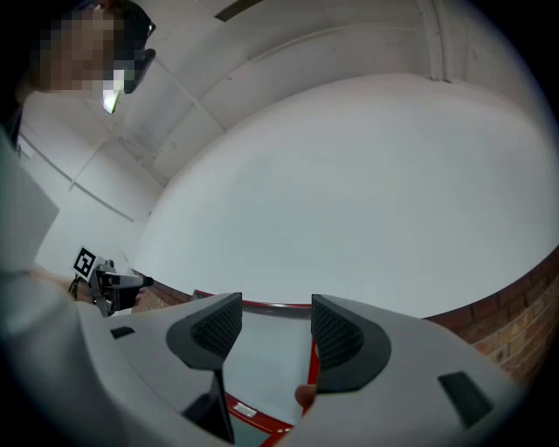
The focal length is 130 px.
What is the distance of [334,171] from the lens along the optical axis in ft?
1.113

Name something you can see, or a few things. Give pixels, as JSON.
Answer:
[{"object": "lid", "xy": [261, 367]}]

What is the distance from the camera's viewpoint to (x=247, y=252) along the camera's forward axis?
34.9 centimetres

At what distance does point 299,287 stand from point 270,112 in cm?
134.4

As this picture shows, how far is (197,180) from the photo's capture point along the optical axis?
2.996 ft

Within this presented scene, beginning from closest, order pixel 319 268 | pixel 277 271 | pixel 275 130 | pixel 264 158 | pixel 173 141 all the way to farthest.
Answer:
pixel 319 268 → pixel 277 271 → pixel 264 158 → pixel 275 130 → pixel 173 141

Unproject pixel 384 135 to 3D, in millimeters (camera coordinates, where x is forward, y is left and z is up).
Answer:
(312, -342, 290)

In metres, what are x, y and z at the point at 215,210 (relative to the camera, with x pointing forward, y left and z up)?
(0.538, 0.277, 0.062)

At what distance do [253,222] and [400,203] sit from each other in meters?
0.376

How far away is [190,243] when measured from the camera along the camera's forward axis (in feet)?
1.713

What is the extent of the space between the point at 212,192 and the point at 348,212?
64.1 cm

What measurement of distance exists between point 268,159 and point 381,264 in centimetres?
53.6

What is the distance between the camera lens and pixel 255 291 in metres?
0.287

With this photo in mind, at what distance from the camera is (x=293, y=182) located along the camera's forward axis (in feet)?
1.288

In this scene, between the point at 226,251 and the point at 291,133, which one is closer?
the point at 226,251

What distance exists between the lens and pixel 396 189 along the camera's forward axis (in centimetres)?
23.6

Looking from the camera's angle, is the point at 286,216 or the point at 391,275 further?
the point at 286,216

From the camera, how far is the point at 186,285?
0.411m
